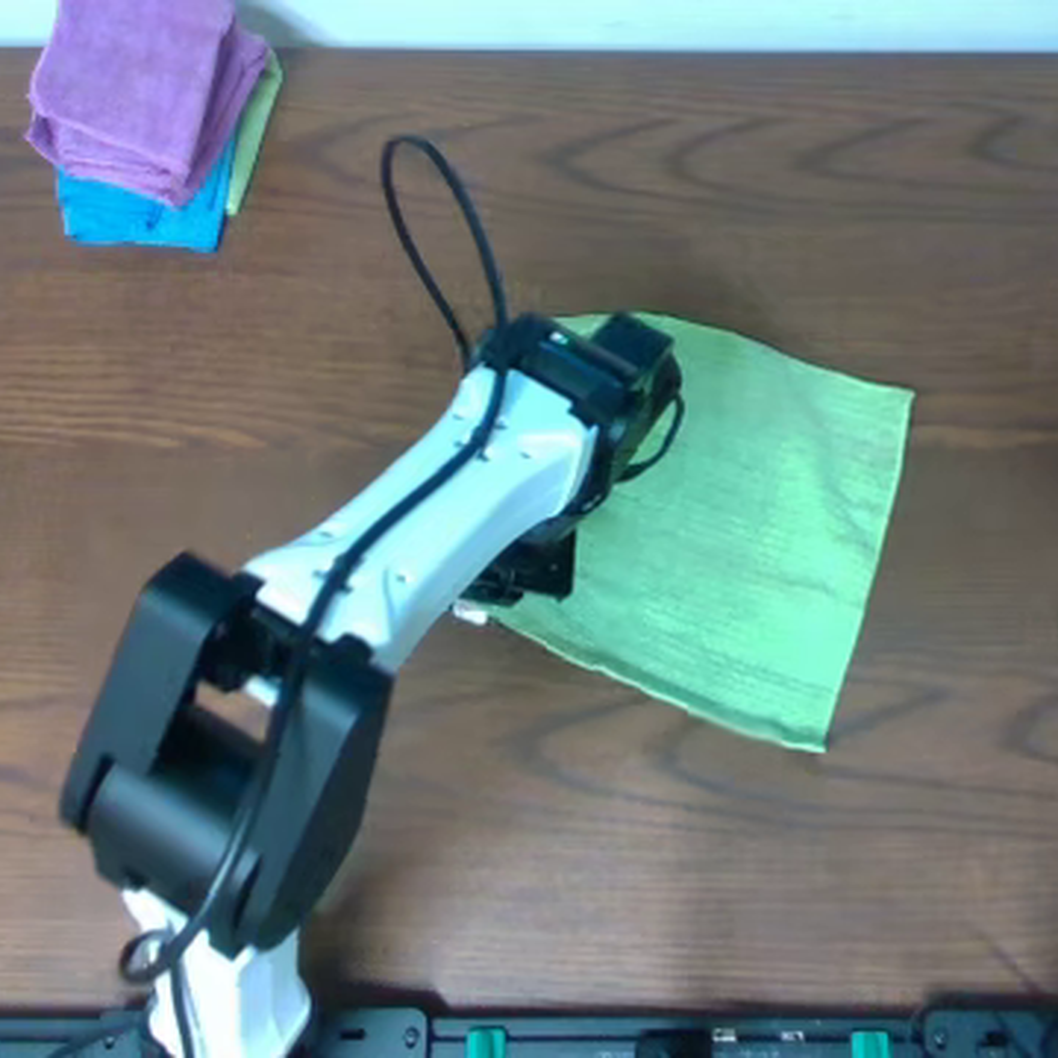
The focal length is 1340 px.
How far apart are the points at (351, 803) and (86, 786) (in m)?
0.094
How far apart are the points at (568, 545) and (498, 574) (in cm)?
5.5
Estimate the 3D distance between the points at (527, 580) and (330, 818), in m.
0.307
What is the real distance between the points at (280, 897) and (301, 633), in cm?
9.4
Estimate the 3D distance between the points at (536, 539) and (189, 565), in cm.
25.5
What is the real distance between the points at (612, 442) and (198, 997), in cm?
30.6
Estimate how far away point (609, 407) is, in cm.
60.3
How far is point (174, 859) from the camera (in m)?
0.481
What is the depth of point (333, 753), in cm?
45.3
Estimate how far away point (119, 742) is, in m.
0.477
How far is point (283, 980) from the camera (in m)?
0.645
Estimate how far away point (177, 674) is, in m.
0.465
